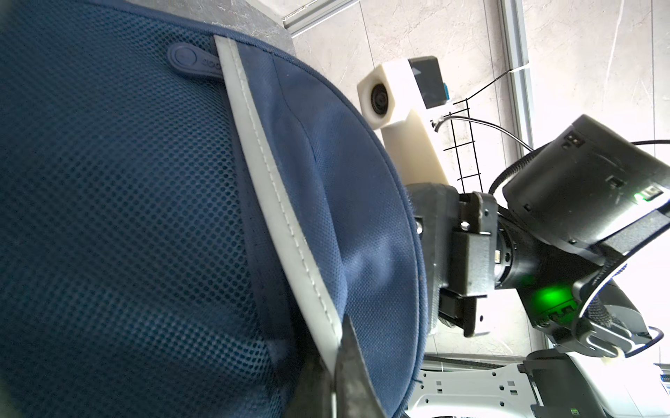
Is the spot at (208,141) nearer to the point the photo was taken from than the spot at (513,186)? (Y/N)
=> Y.
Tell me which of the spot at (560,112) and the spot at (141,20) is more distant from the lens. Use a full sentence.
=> Measured from the camera, the farther of the spot at (560,112) and the spot at (141,20) is the spot at (560,112).
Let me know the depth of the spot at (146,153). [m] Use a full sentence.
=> The spot at (146,153) appears at a camera distance of 0.071 metres.
